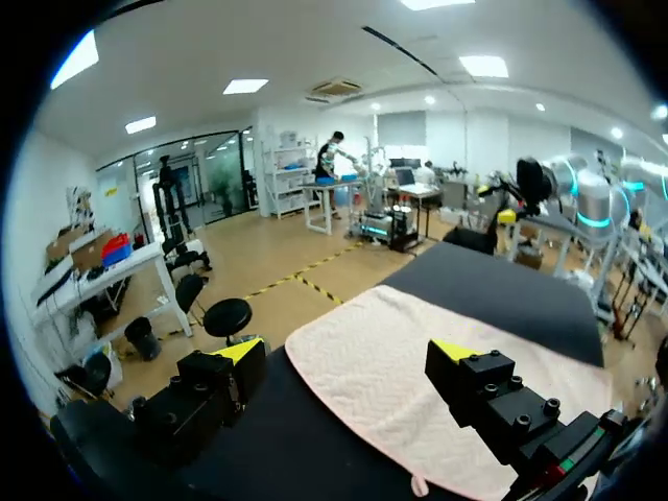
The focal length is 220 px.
Checking: how far is point x=309, y=91 from my camera right now? Answer: 2.74 m
I'd like to know which is nearer the camera: point x=179, y=332 or point x=218, y=218. Answer: Point x=179, y=332
which one is more distant point x=430, y=151 or point x=269, y=90 Answer: Point x=430, y=151
